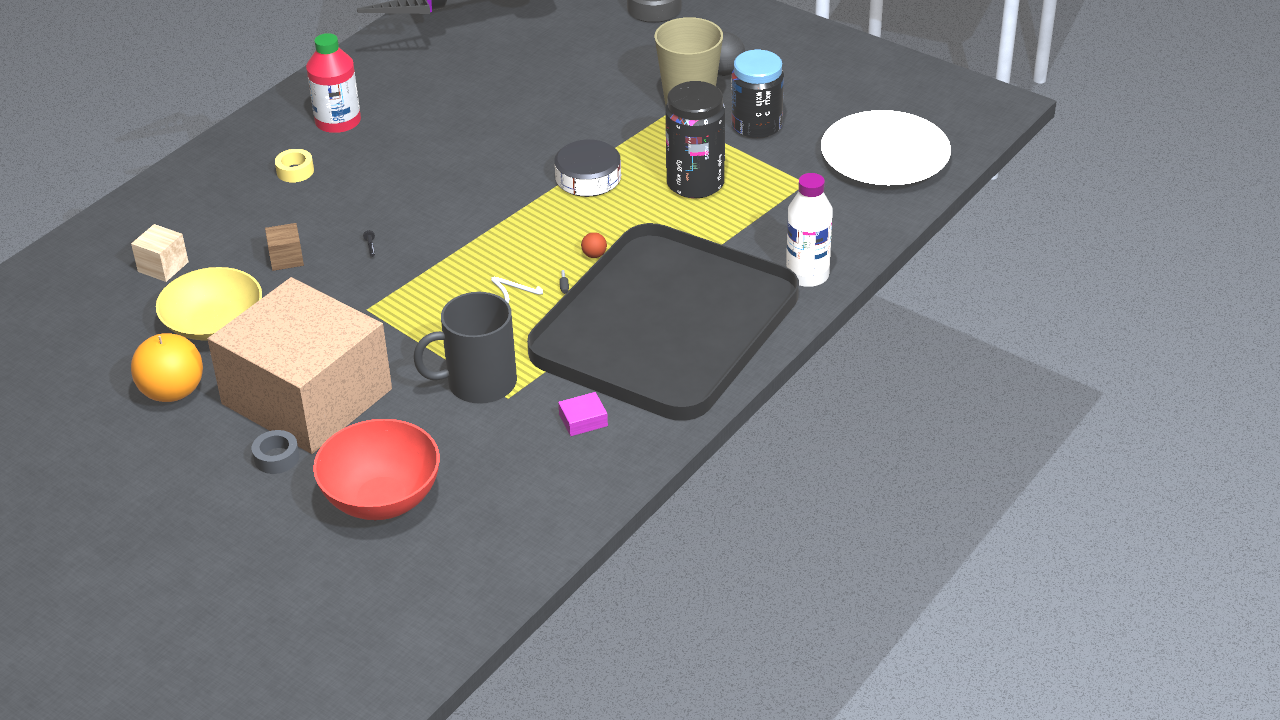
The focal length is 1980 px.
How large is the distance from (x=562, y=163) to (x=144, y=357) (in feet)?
1.985

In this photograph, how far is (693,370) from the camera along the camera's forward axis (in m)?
2.271

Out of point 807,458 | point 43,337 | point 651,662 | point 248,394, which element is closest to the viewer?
point 248,394

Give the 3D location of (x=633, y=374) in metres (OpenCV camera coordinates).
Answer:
(-0.007, 0.017, 2.268)

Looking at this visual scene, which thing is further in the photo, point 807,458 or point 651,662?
point 807,458

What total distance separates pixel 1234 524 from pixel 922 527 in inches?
20.53

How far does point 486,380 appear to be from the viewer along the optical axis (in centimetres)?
222.0

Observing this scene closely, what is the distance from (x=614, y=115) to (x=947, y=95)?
0.452 metres

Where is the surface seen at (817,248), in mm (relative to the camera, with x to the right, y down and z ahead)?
(210, -132, 2349)

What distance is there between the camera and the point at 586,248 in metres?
2.417

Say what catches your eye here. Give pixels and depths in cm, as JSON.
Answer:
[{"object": "ball", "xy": [594, 245], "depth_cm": 241.3}, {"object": "plate", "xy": [886, 147], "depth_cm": 259.1}]

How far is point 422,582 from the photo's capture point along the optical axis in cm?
204.0

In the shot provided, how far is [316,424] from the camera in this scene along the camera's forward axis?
2170 mm

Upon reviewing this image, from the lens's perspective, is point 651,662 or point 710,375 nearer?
point 710,375

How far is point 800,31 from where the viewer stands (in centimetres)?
281.4

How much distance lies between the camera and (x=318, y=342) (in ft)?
7.135

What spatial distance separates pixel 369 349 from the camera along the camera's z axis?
219.7 cm

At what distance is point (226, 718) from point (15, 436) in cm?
50.1
